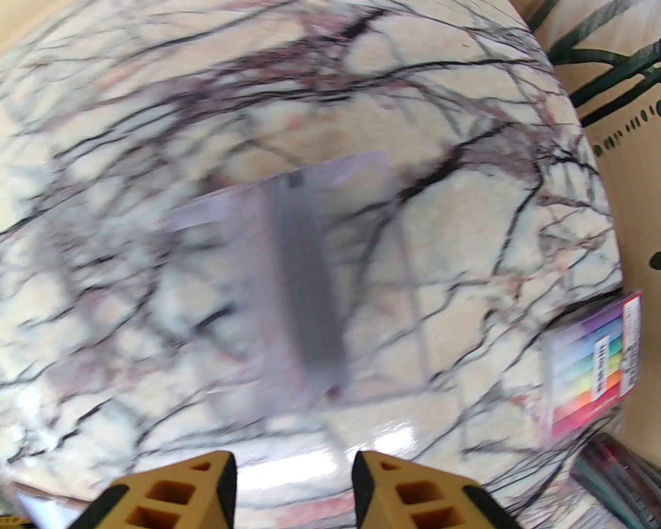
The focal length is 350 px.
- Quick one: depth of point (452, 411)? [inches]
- 7.6 inches
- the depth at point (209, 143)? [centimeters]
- 19.9 centimeters
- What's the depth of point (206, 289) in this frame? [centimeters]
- 19.7 centimeters
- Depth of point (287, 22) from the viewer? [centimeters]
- 20.1 centimeters
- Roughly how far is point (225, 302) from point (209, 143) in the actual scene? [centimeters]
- 9.7 centimeters
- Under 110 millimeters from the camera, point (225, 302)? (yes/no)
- no
